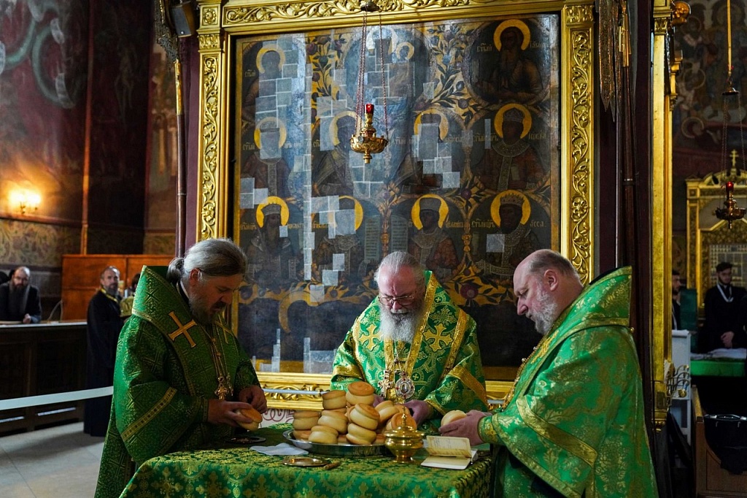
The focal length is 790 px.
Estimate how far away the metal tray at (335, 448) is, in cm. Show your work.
Endpoints: (283, 436), (387, 451)
Physical span ~ 36.3 cm
Span in the image = sqrt((387 - 283)**2 + (451 - 436)**2) = 105 px
Distance from the camera = focal length * physical span / span in the image = 790 * 36.3 / 105 = 273.1 cm
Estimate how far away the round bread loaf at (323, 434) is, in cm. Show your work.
Endpoints: (308, 436), (338, 440)
Physical span ~ 10.5 cm
Span in the image = sqrt((338 - 308)**2 + (440 - 436)**2) = 30 px
Distance from the camera = focal length * physical span / span in the image = 790 * 10.5 / 30 = 276.5 cm
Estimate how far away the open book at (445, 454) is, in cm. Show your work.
Endpoints: (425, 448), (476, 452)
Physical span ~ 17.0 cm
Span in the image = sqrt((476 - 425)**2 + (452 - 448)**2) = 51 px
Distance from the camera = focal length * physical span / span in the image = 790 * 17.0 / 51 = 263.3 cm
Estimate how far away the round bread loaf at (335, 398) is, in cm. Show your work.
Endpoints: (322, 400), (346, 400)
Physical span ~ 8.9 cm
Span in the image = 346 - 322 = 24 px
Distance from the camera = focal length * physical span / span in the image = 790 * 8.9 / 24 = 293.0 cm
